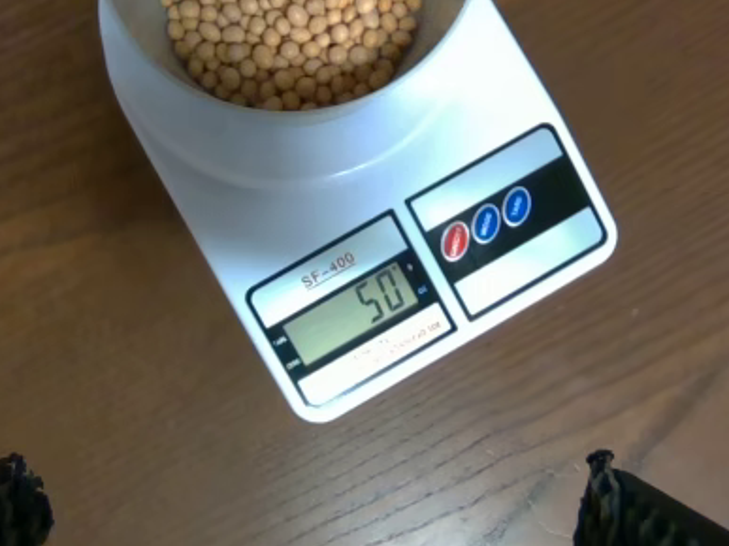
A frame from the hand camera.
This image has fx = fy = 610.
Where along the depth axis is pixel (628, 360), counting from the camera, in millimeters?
271 mm
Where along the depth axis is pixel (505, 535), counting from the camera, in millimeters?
260 mm
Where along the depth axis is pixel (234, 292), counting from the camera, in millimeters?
236 mm
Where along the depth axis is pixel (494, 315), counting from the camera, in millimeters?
252 mm
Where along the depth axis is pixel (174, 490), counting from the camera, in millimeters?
249 mm
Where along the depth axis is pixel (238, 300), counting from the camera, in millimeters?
237 mm
